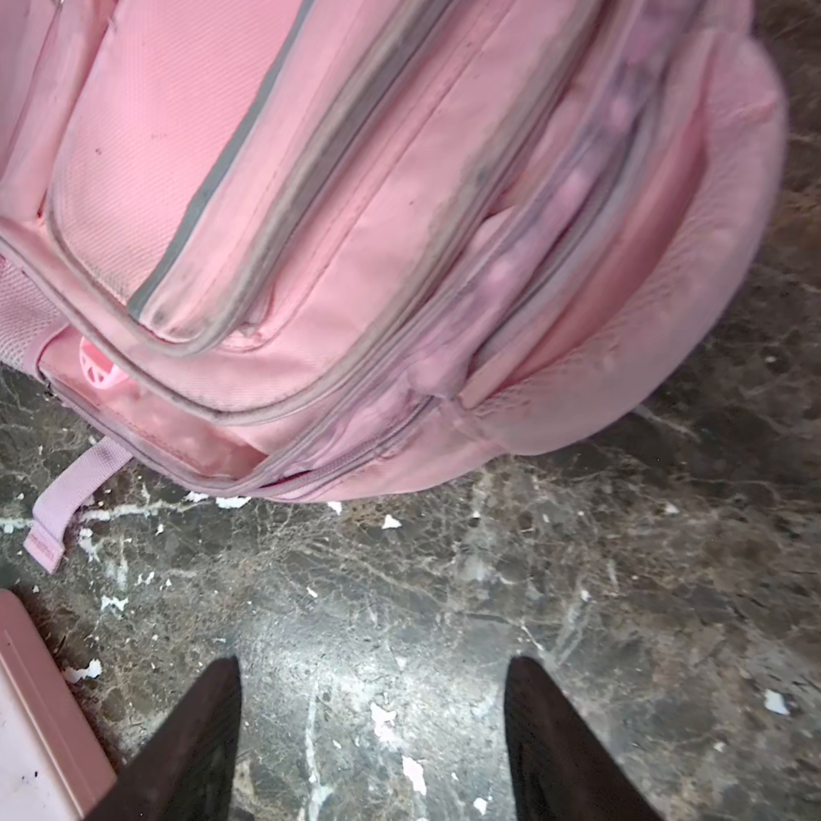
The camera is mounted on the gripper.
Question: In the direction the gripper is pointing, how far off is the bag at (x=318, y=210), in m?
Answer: 0.105

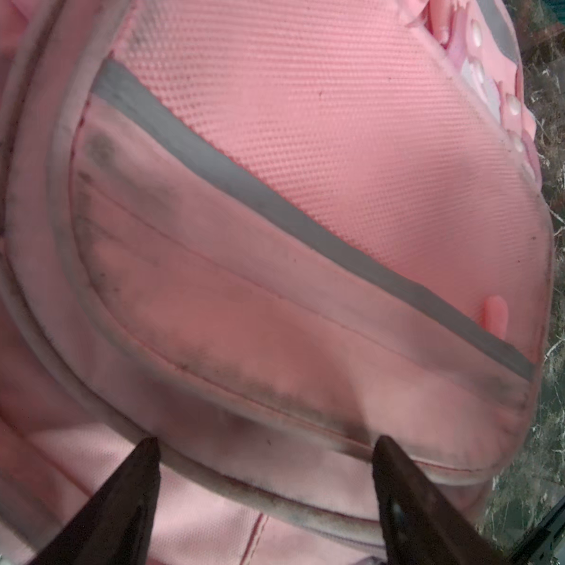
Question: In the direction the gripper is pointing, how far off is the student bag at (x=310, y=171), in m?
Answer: 0.045

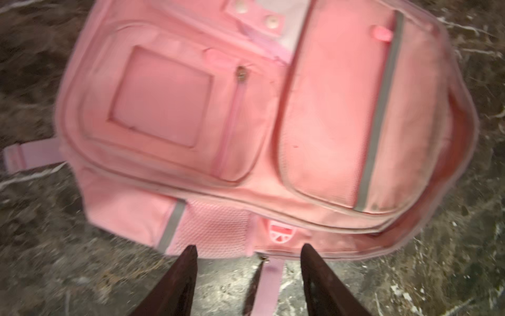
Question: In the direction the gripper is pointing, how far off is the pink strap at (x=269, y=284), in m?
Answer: 0.065

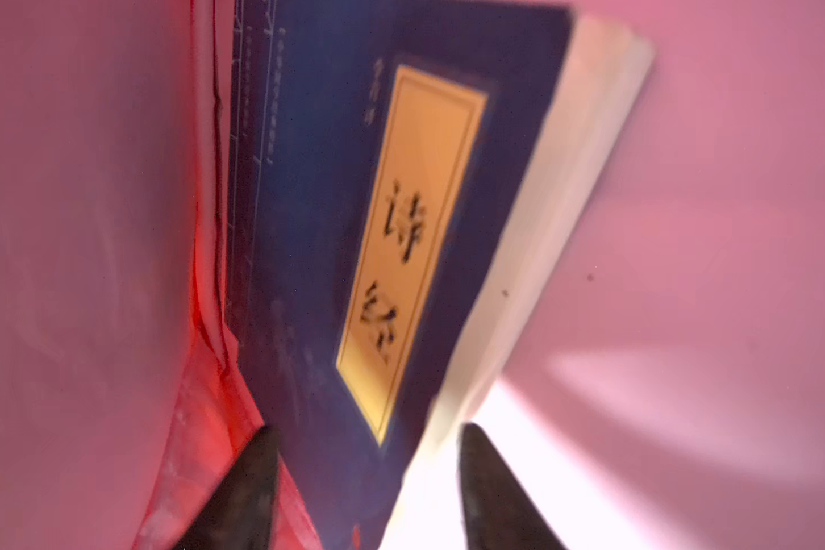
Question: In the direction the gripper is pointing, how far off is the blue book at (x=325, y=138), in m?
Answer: 0.055

